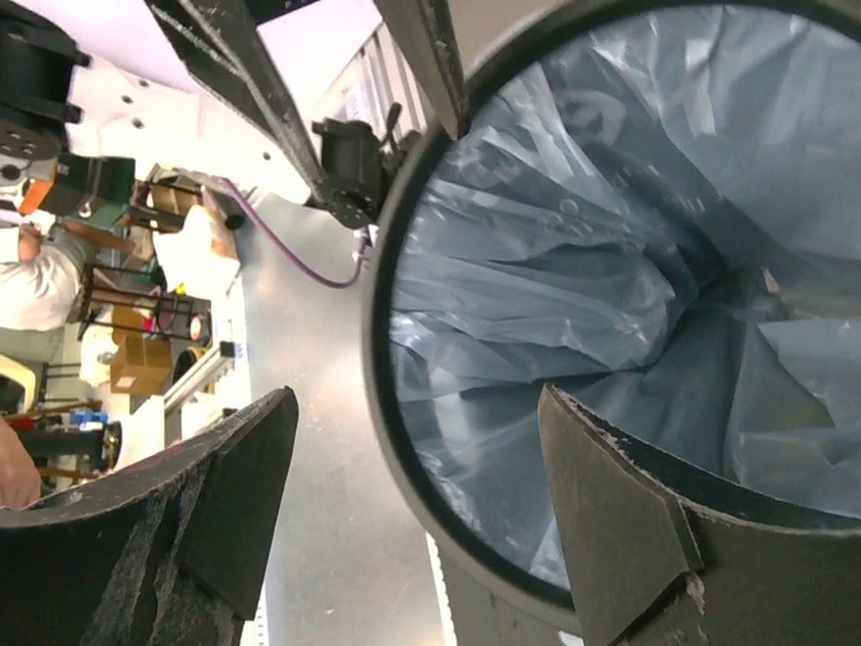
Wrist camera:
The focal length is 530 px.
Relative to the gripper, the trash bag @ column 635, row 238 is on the right.
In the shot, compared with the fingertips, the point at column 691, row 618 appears lower.
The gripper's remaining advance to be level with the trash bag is 13.7 centimeters.
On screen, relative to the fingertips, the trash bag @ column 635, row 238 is higher.
